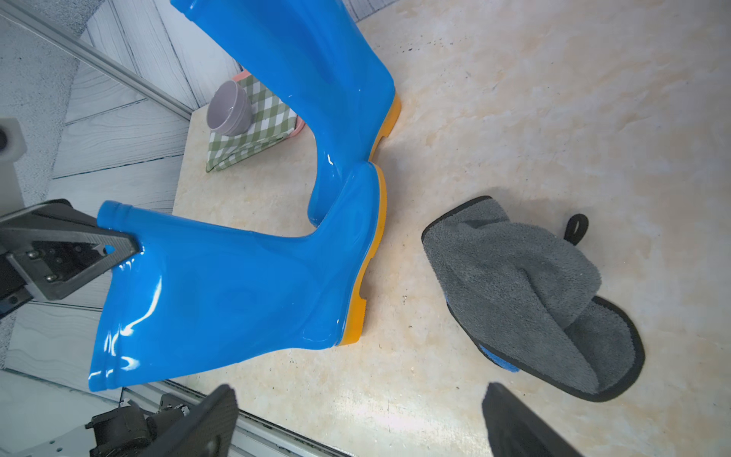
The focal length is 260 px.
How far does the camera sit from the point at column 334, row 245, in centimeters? The point at column 334, row 245 is at a depth of 30.3 centimeters.
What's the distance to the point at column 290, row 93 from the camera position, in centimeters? From the look of it, the point at column 290, row 93 is 29.1 centimeters from the camera.
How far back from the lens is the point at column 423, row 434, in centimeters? The point at column 423, row 434 appears at a camera distance of 31.0 centimeters.
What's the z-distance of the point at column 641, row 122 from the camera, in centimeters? The distance from the camera to the point at column 641, row 122 is 26.1 centimeters.
